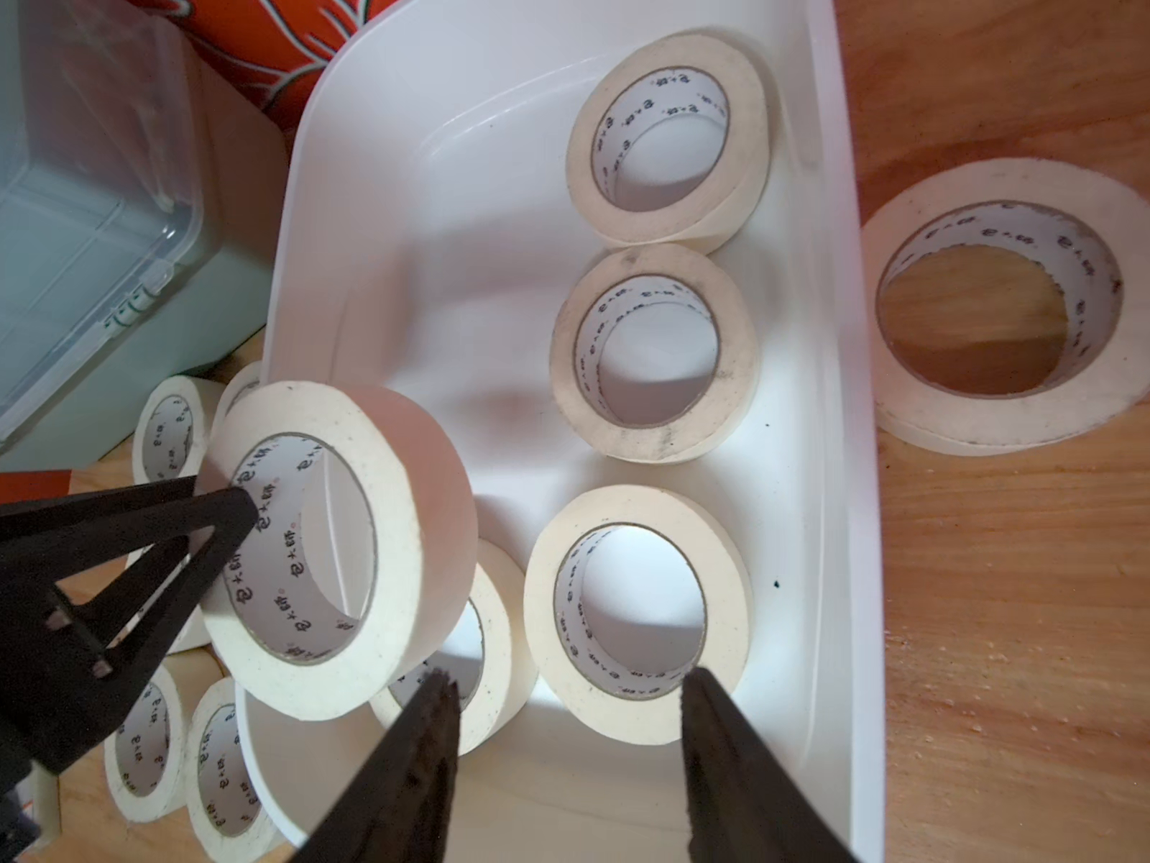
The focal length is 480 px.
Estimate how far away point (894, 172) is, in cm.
25.6
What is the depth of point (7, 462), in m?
0.50
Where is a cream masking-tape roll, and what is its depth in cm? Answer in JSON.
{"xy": [688, 79], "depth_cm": 27.9}
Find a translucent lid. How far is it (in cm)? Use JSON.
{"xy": [46, 190], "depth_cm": 29.2}
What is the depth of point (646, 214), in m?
0.27
